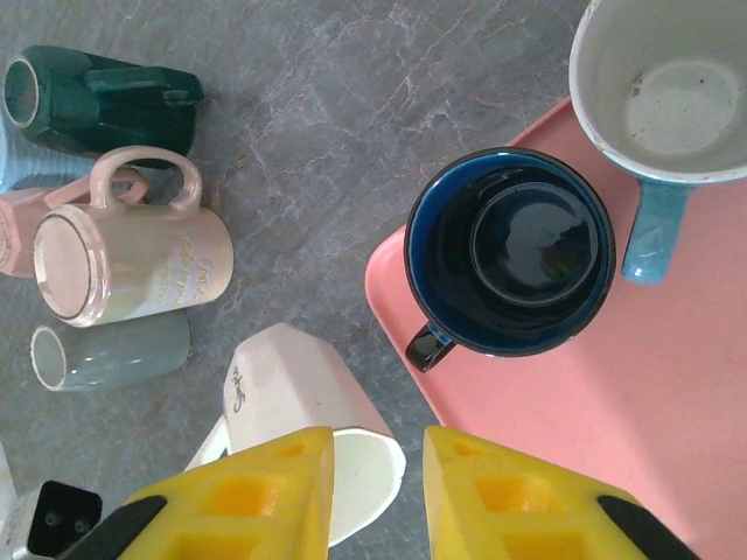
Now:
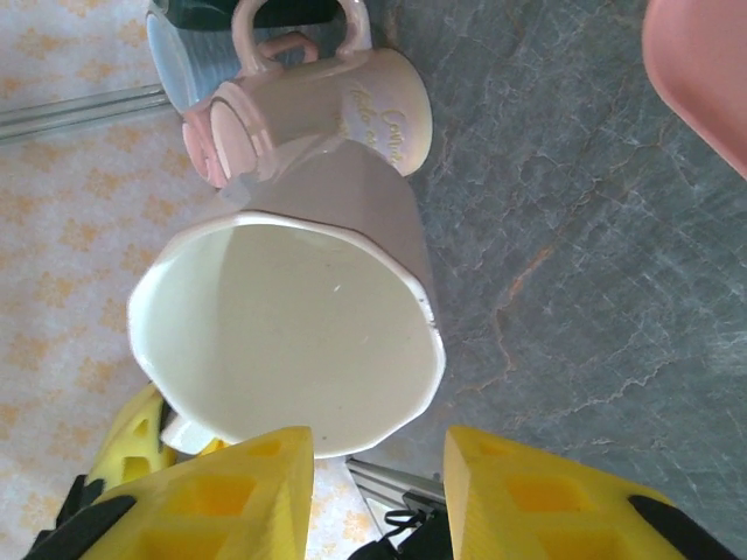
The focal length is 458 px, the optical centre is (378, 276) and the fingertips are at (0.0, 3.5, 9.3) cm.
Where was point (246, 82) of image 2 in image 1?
[92, 211]
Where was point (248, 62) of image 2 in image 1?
[98, 197]
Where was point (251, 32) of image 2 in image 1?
[110, 178]
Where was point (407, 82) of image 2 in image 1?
[220, 240]
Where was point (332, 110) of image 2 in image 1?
[161, 250]
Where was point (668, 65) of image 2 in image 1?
[376, 292]
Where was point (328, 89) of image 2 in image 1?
[160, 233]
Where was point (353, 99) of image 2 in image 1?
[179, 246]
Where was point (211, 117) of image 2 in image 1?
[43, 225]
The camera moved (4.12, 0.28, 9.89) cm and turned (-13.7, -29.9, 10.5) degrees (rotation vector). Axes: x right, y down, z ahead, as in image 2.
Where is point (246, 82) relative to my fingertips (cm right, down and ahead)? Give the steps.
Same point in image 1: (92, 211)
Lens distortion: small
Without the rotation = (92, 211) rotated by (13.7, 29.9, -10.5) degrees = (340, 140)
Shift in x = 340 - 246 = 94 px
Pixels from centre = 340 - 378 = -38 px
Depth = (focal length · move right - pixels from centre · move ahead) / shift = (458 · 4.12 - (-38) · 9.89) / 94 = (1886.96 - (-375.82)) / 94 = 2262.78 / 94 = 24.1 cm
Right of the camera = (x - centre x) · depth / focal length = (246 - 378) · 24.1 / 458 = -6.9 cm
Down from the camera = (y - centre y) · depth / focal length = (82 - 276) · 24.1 / 458 = -10.2 cm
From the fingertips = (right, down, depth) - fingertips = (-6.9, -10.2, 24.1) - (0.0, 3.5, 9.3) = (-6.9, -13.7, 14.8) cm
Between the fingers? no
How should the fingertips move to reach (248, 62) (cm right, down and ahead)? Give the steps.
Same point in image 1: (98, 197)
Lens distortion: small
Without the rotation = (98, 197) rotated by (13.7, 29.9, -10.5) degrees = (341, 126)
Shift in x = 341 - 248 = 93 px
Pixels from centre = 341 - 378 = -37 px
Depth = (focal length · move right - pixels from centre · move ahead) / shift = (458 · 4.12 - (-37) · 9.89) / 93 = (1886.96 - (-365.93)) / 93 = 2252.89 / 93 = 24.2 cm
Right of the camera ≈ -7.0 cm
Down from the camera ≈ -11.5 cm
From the fingertips = (right, down, depth) - fingertips = (-7.0, -11.5, 24.2) - (0.0, 3.5, 9.3) = (-7.0, -15.0, 14.9) cm
Between the fingers? no
